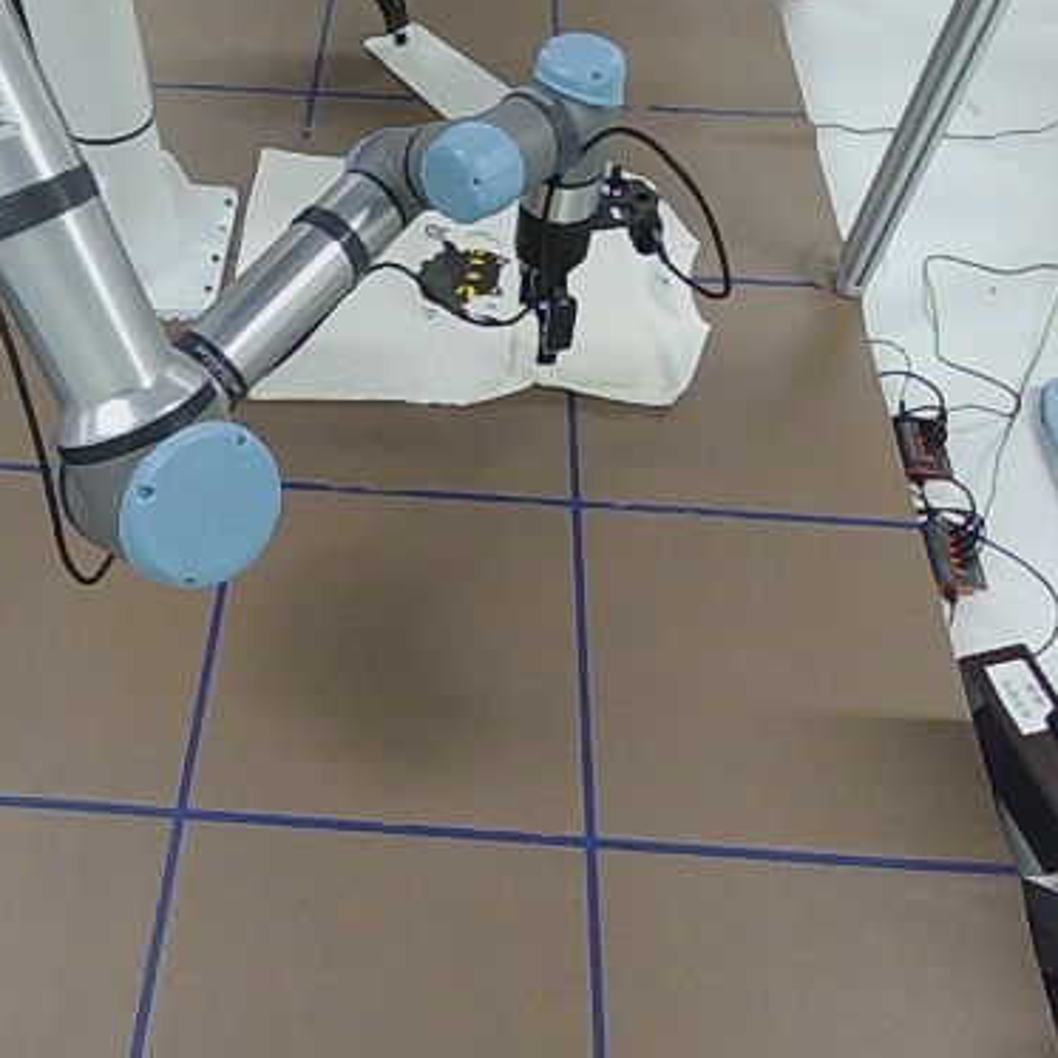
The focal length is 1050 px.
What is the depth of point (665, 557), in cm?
119.3
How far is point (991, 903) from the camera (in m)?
0.971
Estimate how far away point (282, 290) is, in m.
0.887
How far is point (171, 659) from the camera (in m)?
1.119
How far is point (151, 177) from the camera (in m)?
1.345
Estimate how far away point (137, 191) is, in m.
1.346
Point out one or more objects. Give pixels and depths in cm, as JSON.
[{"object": "orange black connector box", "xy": [926, 449], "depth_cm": 138.0}]
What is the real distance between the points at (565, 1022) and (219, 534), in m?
0.547
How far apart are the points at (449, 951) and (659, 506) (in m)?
0.565
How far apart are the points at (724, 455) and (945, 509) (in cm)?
29.9
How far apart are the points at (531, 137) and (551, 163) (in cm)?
3.3
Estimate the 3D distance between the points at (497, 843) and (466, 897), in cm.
5.9
